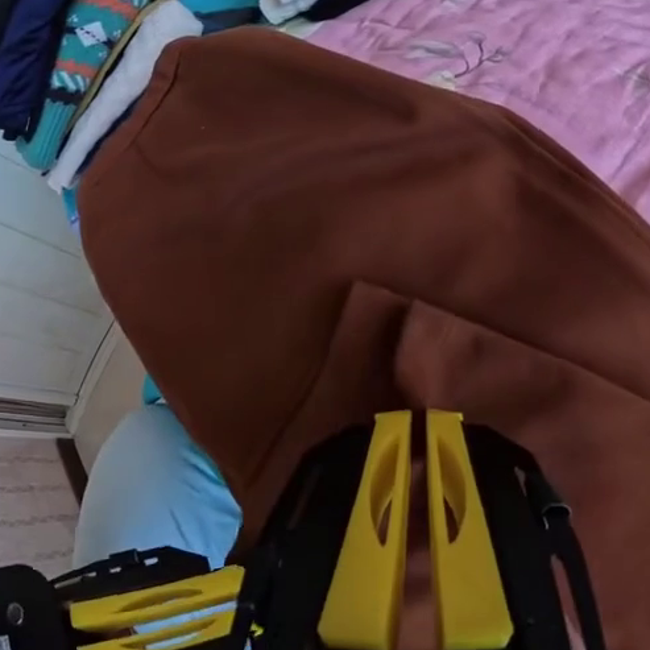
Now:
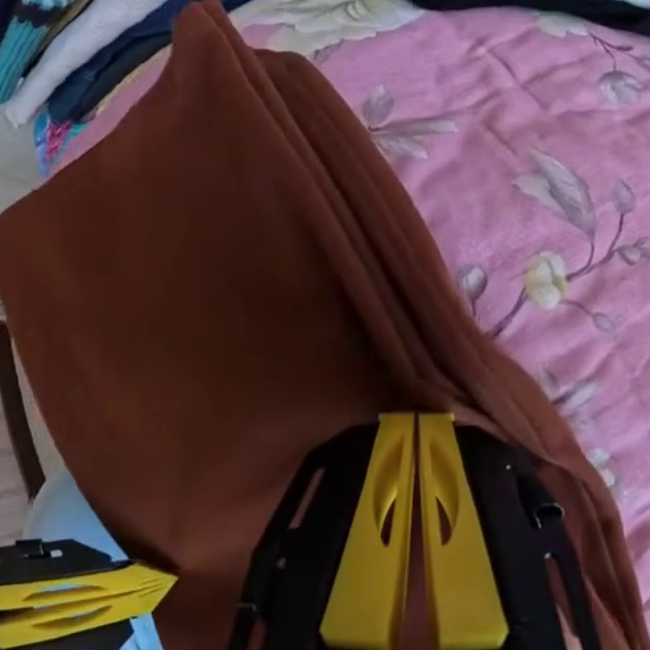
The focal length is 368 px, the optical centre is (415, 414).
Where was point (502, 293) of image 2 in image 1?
hidden
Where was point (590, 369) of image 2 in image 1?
hidden
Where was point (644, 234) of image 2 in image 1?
[499, 46]
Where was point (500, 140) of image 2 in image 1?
[390, 49]
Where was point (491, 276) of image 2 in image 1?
hidden
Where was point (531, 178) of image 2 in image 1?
[414, 51]
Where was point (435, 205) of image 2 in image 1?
hidden
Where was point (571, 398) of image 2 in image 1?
hidden
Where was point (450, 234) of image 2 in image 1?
hidden
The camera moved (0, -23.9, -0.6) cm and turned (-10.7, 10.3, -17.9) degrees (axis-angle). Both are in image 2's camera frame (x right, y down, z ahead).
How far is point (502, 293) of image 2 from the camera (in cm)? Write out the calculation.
Same point in image 1: hidden, so can't triangulate
Depth by eye ≈ 20.9 cm
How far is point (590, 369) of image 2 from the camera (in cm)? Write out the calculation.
Same point in image 1: hidden, so can't triangulate
Depth by eye ≈ 21.1 cm
